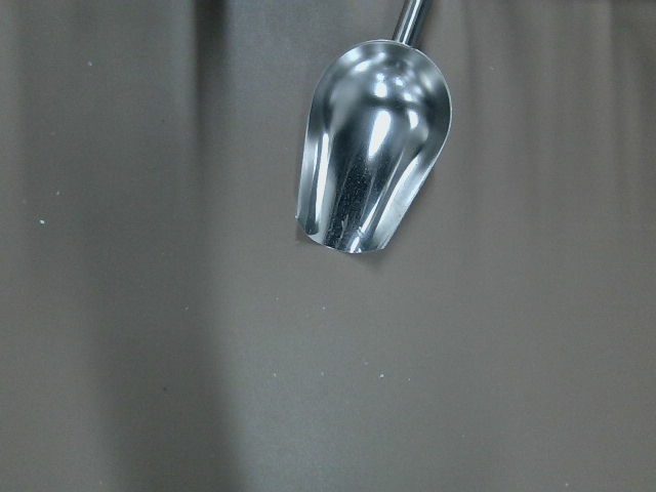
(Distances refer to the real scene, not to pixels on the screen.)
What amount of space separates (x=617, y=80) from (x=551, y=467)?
0.317m

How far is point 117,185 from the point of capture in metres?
0.345

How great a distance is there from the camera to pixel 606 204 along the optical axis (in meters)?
0.382

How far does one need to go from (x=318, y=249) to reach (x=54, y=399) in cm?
22.0

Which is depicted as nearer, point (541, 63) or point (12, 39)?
point (12, 39)

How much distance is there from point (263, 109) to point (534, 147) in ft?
0.700

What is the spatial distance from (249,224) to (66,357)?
0.536 feet

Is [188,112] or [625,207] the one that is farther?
[625,207]

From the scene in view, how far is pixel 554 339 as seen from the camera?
0.379 metres

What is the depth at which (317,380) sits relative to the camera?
0.362m

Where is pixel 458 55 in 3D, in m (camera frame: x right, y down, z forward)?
(0.100, -0.146, 0.368)

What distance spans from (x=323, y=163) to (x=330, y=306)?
0.109 meters

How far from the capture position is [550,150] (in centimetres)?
37.6

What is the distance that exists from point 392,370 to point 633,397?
204 mm

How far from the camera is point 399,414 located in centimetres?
36.8

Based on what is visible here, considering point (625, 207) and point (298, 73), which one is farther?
point (625, 207)

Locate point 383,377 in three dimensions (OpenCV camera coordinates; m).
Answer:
(0.042, 0.103, 0.367)

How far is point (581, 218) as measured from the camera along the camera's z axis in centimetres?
38.0

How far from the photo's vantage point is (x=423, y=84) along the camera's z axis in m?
0.328

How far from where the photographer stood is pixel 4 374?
1.113 ft

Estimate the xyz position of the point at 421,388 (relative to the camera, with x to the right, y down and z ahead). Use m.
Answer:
(0.072, 0.113, 0.370)
